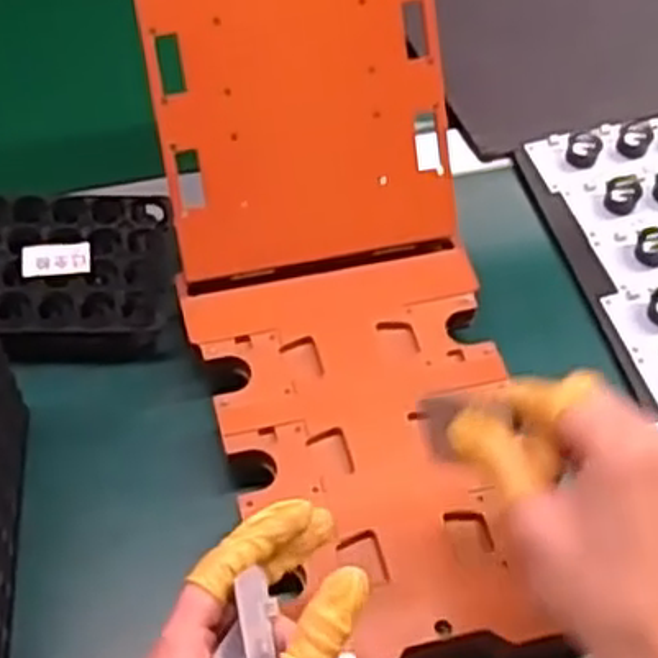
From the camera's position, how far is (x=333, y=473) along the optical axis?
1.692 ft

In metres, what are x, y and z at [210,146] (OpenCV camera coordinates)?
(-0.064, -0.098, 0.550)

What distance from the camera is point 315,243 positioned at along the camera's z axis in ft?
1.887

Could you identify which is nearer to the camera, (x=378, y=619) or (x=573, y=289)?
(x=378, y=619)

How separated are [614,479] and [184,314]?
0.263 meters

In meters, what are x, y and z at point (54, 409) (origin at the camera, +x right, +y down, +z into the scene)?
(-0.153, 0.045, 0.561)

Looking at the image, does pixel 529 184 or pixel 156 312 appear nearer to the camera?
pixel 156 312

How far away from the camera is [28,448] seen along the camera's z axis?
546 millimetres

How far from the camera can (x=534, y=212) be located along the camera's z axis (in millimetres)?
666

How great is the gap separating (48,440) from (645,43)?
0.623 metres

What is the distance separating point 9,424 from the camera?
1.686 ft

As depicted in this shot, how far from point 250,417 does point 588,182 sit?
0.290 meters

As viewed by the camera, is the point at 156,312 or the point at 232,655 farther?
the point at 156,312

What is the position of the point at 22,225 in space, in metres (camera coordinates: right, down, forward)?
(-0.181, -0.061, 0.596)

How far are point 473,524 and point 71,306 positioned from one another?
251 mm

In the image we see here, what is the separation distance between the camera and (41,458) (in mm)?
545

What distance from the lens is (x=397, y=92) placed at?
1.840ft

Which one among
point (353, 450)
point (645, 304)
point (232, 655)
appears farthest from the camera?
point (645, 304)

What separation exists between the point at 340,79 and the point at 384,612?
0.922 feet

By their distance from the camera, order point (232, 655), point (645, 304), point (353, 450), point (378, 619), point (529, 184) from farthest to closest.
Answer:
point (529, 184), point (645, 304), point (353, 450), point (378, 619), point (232, 655)

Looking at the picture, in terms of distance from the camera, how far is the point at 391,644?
466mm

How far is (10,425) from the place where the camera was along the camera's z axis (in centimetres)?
51.7
